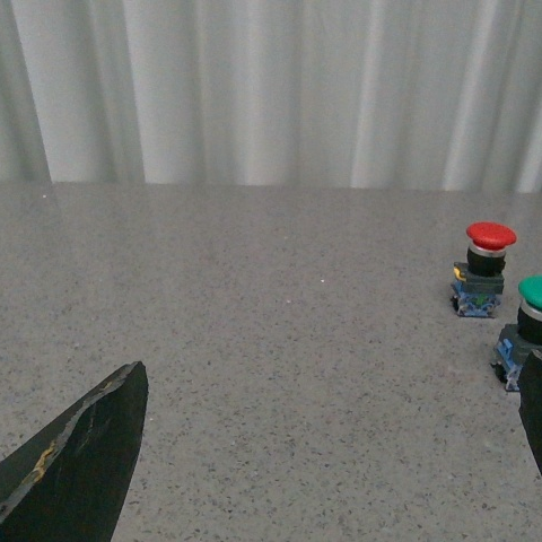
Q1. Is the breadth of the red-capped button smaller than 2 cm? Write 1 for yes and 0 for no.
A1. 0

